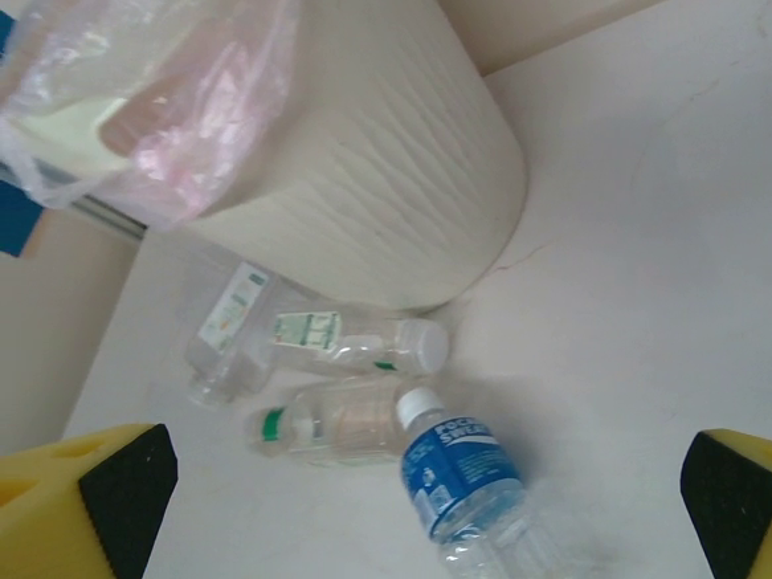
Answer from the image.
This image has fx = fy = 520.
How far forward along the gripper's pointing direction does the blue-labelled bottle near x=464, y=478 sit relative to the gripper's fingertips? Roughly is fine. Around 0.14 meters forward.
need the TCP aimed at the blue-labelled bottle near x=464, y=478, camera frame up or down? Down, in the camera frame.
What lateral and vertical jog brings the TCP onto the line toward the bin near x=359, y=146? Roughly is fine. Approximately 0.04 meters left and 0.00 meters up.
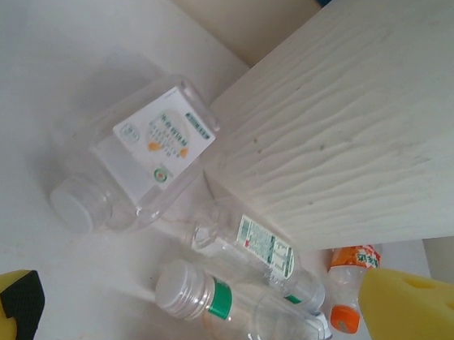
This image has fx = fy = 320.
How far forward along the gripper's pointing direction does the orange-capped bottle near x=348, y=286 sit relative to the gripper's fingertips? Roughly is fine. Around 0.22 meters forward.
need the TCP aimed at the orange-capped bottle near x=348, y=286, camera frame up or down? Down, in the camera frame.
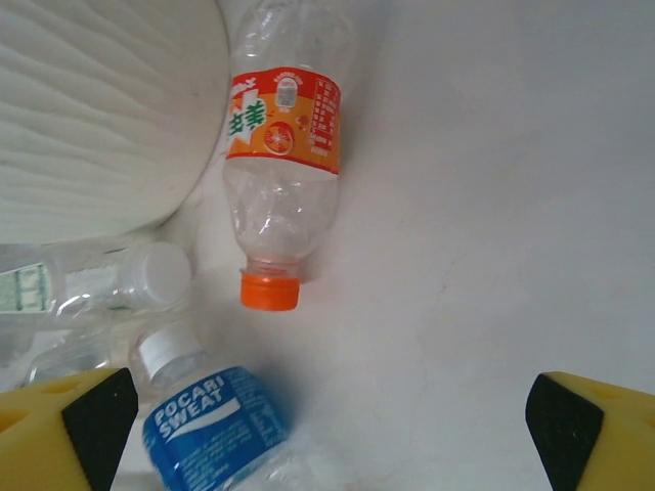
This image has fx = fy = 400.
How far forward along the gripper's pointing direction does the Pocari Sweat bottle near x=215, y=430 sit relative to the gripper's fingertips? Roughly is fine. Around 0.06 meters forward.
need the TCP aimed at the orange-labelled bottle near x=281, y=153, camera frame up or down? Up, in the camera frame.
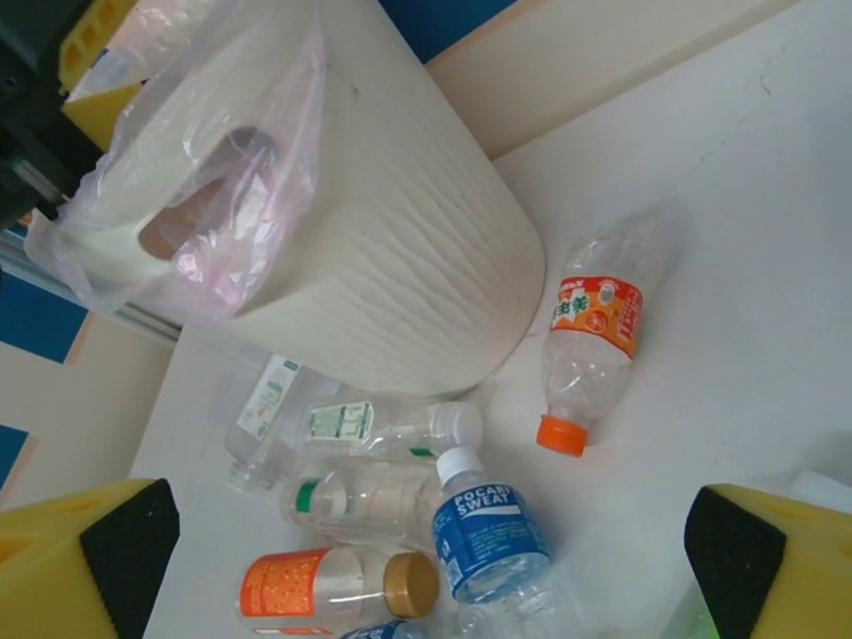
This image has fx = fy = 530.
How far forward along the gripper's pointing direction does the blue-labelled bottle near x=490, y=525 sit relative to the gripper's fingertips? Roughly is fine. Around 0.15 meters forward.
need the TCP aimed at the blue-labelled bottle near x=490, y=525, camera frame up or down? Down, in the camera frame.
